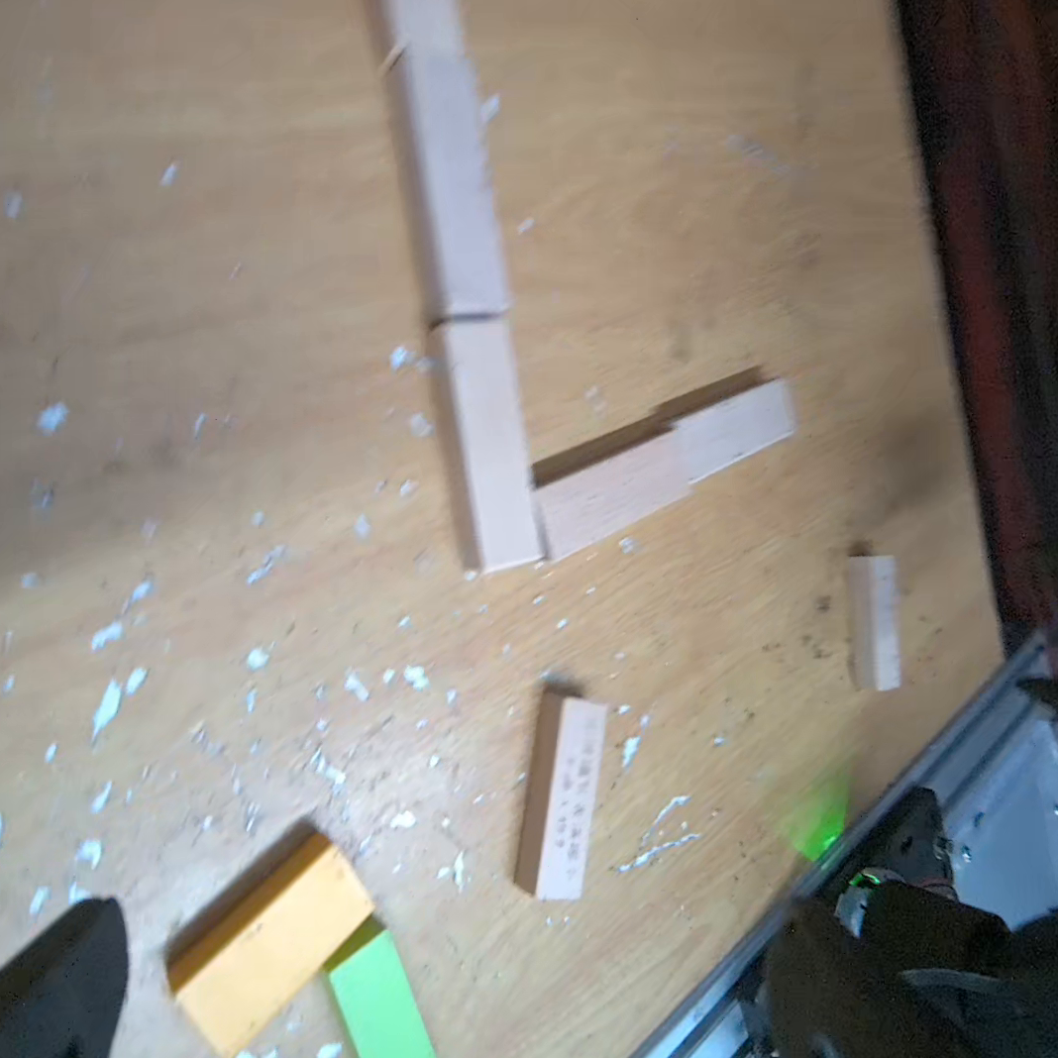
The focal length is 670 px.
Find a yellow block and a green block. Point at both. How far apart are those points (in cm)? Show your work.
Yellow block: at (247, 967), depth ≈ 20.5 cm
Green block: at (372, 992), depth ≈ 22.9 cm
Gap in the image plane ≈ 4.3 cm
Depth gap = 22.9 - 20.5 = 2.4 cm
Distance = √(gap in the image plane² + depth gap²) = √(4.3² + 2.4²) = 4.9 cm
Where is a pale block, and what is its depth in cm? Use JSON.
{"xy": [564, 774], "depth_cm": 27.3}
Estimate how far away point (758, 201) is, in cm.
36.5
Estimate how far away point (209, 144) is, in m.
0.217
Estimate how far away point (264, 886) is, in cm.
21.7
